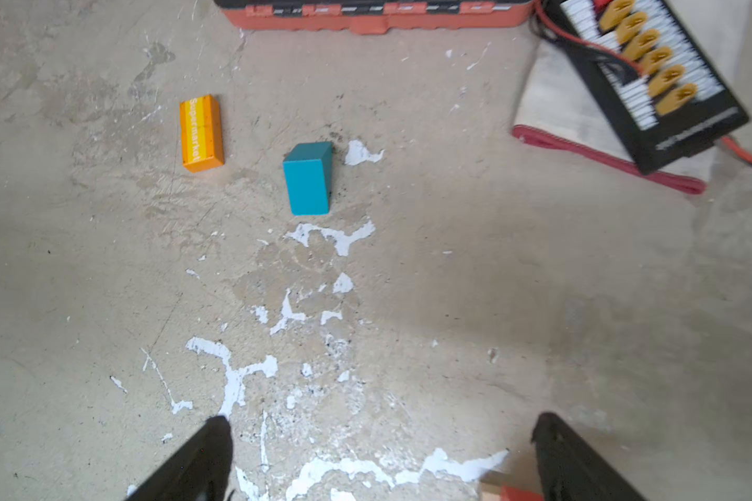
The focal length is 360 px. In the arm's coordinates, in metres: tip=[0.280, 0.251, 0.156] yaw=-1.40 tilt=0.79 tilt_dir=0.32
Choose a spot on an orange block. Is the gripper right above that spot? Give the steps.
Orange block: at (198, 112)
Going straight down, the gripper lands at: (408, 388)
Error right in the picture ~ -0.167 m
Error up in the picture ~ 0.200 m
Picture right, in the arm's axes = (cos(yaw), sin(yaw)) = (cos(-1.40), sin(-1.40)) = (0.170, -0.985)
Picture up, in the arm's axes = (-sin(yaw), cos(yaw)) = (0.985, 0.170)
Move = error right * picture right + error up * picture up = -0.167 * (0.170, -0.985) + 0.200 * (0.985, 0.170) = (0.169, 0.198) m
Target = tip + move = (0.280, 0.251) + (0.169, 0.198) = (0.449, 0.449) m
Distance to move = sqrt(0.169**2 + 0.198**2) = 0.260 m
Lined up (within 0.02 m)? 0.260 >= 0.02, so no
